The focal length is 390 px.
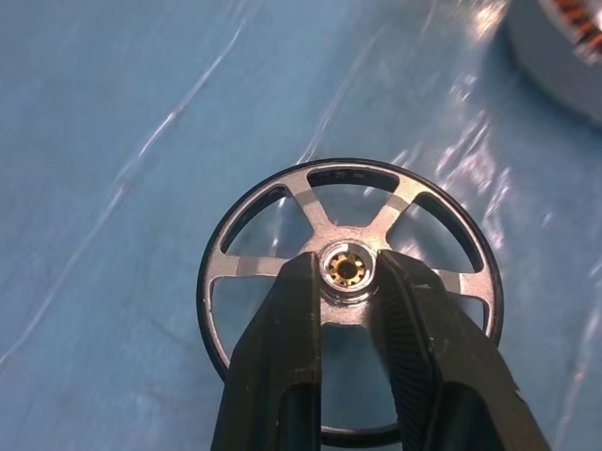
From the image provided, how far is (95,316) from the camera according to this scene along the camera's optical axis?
0.144 meters

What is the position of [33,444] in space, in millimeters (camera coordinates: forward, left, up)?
(134, 94, -78)

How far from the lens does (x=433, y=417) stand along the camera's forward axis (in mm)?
60

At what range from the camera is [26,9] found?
195 mm

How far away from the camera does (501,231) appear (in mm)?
131

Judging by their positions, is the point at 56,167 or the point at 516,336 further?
the point at 56,167

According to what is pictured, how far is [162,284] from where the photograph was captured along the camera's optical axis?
0.144 metres

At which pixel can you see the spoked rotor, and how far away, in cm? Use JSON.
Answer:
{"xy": [348, 288], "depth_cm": 9.6}

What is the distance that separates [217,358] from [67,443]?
7.9cm

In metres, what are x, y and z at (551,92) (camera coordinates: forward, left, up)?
(0.140, -0.092, 0.049)

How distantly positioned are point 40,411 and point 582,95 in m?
0.220

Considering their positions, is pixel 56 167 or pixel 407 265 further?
pixel 56 167

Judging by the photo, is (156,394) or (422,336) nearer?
(422,336)

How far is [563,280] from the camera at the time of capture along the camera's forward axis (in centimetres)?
12.5

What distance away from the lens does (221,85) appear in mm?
163

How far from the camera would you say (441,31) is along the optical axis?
0.516 ft

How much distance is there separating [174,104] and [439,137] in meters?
0.108

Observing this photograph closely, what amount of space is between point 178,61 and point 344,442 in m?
0.161
